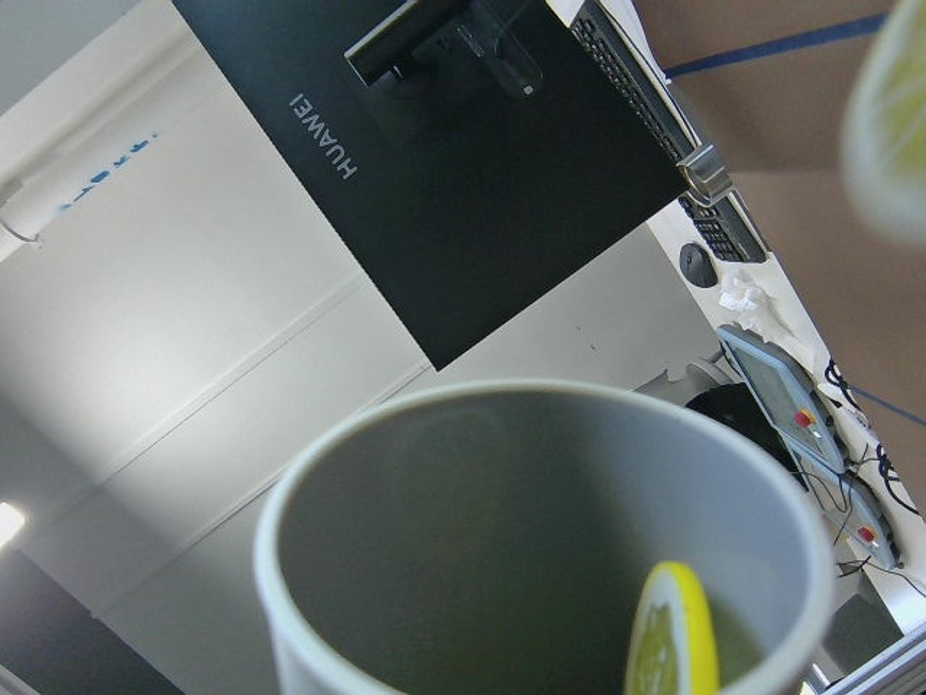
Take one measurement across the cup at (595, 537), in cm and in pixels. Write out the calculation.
Physical size ≈ 9.0 cm
Endpoints: (256, 537), (823, 537)
Size in the image = 823 - 256 = 567 px
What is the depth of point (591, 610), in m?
0.149
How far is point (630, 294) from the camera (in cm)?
270.8
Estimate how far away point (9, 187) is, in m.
2.009
